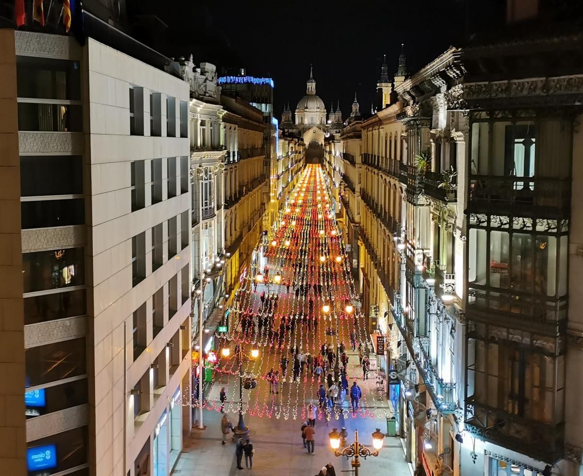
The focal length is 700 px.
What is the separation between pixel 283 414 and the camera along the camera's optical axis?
34.0m

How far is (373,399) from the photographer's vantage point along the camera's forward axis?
119 feet

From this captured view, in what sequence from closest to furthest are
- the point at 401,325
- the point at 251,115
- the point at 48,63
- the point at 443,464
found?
1. the point at 48,63
2. the point at 443,464
3. the point at 401,325
4. the point at 251,115

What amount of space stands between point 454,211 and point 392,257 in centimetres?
1693

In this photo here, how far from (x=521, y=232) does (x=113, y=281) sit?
11.3 metres

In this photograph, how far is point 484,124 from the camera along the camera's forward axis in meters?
18.2

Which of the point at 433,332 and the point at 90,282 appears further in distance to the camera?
the point at 433,332

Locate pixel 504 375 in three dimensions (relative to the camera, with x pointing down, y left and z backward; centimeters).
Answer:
(354, -545, -1797)

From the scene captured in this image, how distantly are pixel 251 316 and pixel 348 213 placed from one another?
2584 cm

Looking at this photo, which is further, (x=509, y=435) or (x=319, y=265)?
(x=319, y=265)

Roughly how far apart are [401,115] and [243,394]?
16504 mm

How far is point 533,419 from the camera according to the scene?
1731cm

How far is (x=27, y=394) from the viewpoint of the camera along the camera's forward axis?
17594 millimetres

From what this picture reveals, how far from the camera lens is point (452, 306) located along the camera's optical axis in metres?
20.9

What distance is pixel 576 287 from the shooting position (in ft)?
55.0

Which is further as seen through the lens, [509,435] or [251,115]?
[251,115]

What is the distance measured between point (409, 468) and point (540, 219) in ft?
48.6

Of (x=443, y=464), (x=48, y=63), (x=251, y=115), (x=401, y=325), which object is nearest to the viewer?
(x=48, y=63)

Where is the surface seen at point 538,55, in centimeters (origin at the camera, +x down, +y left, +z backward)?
(-429, -580, -1648)

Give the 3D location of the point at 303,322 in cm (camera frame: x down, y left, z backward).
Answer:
(622, -88, -5156)

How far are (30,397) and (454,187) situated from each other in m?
13.4

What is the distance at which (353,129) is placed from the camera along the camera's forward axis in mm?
71500

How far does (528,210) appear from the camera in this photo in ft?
56.0
